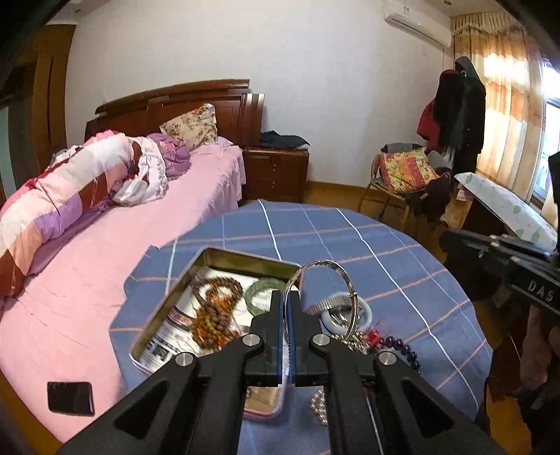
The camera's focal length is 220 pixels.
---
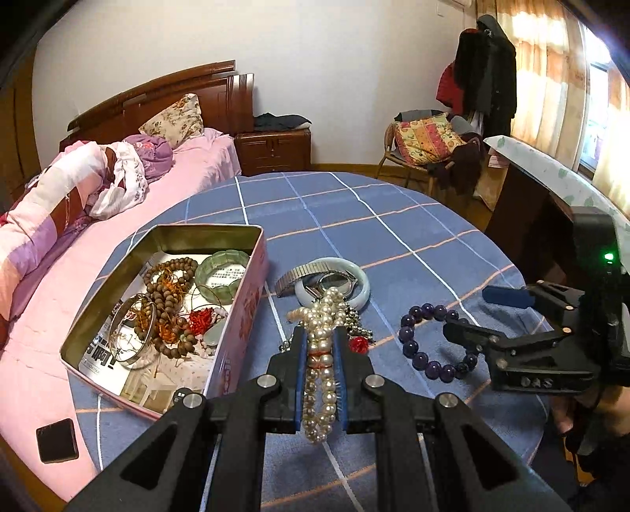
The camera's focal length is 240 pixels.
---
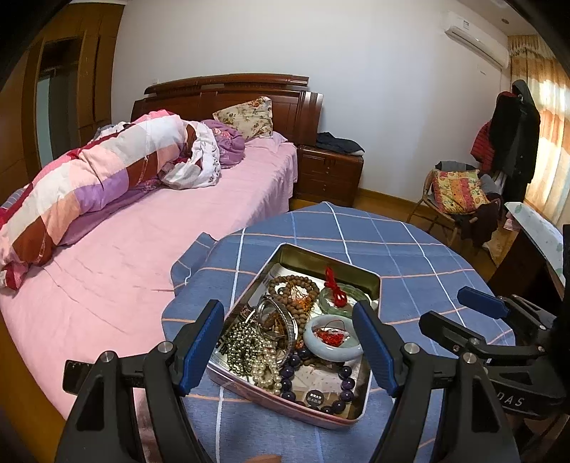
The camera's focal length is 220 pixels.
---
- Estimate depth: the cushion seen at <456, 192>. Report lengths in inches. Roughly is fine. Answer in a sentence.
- The cushion seen at <456, 192> lies at roughly 45 inches from the camera.
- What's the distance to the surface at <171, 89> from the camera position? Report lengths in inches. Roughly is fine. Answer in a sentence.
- Seen from the camera, the surface at <171, 89> lies at a depth of 62 inches.
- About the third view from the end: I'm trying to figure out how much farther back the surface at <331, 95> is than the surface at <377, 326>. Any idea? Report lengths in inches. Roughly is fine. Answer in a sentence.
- Compared with the surface at <377, 326>, the surface at <331, 95> is farther from the lens by 55 inches.
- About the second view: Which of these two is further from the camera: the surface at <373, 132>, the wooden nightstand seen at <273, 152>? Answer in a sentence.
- Between the surface at <373, 132> and the wooden nightstand seen at <273, 152>, the one lying at greater depth is the surface at <373, 132>.
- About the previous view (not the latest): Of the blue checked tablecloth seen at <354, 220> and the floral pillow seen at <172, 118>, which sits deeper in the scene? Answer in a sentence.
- Of the blue checked tablecloth seen at <354, 220> and the floral pillow seen at <172, 118>, the one sitting further away is the floral pillow.
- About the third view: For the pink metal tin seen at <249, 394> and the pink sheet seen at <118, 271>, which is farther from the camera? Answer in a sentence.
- Measured from the camera, the farther of the pink metal tin seen at <249, 394> and the pink sheet seen at <118, 271> is the pink sheet.
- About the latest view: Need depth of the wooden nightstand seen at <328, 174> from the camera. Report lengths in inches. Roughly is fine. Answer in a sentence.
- The distance from the camera to the wooden nightstand seen at <328, 174> comes out to 66 inches.
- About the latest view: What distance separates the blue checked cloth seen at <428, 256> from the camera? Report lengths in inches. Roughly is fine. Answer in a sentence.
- The blue checked cloth seen at <428, 256> appears at a camera distance of 16 inches.
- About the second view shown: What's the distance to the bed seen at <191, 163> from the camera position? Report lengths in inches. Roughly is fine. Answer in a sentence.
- The distance between the lens and the bed seen at <191, 163> is 41 inches.
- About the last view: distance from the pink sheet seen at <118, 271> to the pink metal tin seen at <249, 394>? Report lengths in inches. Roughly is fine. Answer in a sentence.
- The pink sheet seen at <118, 271> and the pink metal tin seen at <249, 394> sit about 20 inches from each other.
